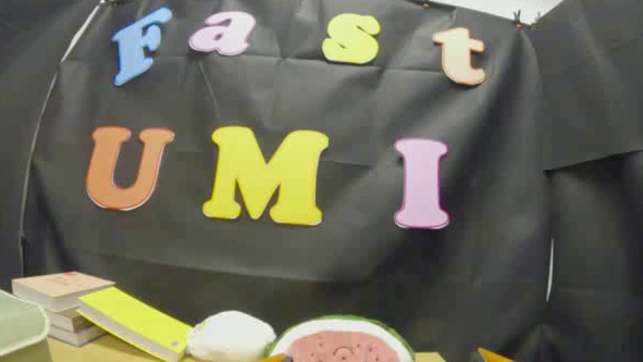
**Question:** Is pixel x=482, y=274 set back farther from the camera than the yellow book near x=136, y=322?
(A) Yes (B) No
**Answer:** A

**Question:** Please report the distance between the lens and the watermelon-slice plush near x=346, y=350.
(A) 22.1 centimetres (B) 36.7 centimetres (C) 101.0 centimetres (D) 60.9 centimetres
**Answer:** D

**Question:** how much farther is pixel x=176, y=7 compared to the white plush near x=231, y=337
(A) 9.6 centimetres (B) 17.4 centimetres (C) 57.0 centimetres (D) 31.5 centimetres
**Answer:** C

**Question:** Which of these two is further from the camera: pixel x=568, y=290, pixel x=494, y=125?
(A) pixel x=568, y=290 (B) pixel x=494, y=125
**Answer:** B

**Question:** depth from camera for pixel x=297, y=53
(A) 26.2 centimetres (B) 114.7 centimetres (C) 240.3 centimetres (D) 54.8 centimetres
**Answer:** B

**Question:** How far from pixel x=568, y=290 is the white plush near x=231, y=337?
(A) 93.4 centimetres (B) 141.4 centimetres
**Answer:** A

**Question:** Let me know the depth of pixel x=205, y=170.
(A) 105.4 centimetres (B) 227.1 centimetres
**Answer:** A

